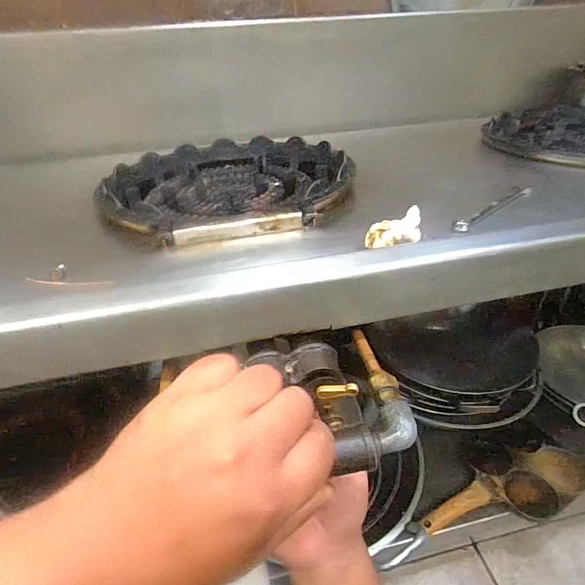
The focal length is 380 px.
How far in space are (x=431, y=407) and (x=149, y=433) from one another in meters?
0.693

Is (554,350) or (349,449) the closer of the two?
(349,449)

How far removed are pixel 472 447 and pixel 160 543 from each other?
738mm

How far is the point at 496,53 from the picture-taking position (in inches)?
35.68

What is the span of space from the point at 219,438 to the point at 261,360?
4.58 inches

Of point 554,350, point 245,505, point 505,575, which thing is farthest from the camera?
point 554,350

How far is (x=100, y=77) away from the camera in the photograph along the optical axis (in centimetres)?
74.0

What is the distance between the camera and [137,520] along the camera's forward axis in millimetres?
161

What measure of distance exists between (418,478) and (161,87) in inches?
34.77

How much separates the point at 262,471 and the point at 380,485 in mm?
582

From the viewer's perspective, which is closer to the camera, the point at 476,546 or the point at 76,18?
the point at 76,18

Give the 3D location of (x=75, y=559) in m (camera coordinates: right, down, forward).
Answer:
(-0.092, 0.113, 0.159)

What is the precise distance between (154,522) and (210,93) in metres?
0.796

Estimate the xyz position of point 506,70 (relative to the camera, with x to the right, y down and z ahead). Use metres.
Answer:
(0.507, -0.526, 0.895)

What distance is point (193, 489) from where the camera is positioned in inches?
6.14

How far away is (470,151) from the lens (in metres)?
0.658

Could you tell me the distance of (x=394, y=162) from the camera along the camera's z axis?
2.510 feet

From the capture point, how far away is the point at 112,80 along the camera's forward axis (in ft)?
2.444

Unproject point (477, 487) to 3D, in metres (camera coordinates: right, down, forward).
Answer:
(0.348, 0.368, 0.712)

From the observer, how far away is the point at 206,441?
0.161 metres

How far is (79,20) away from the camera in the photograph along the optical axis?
68.1 cm

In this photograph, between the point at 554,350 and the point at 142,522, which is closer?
the point at 142,522

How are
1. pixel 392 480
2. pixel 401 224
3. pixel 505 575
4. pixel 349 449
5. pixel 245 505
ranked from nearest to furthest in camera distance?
pixel 245 505
pixel 349 449
pixel 401 224
pixel 392 480
pixel 505 575
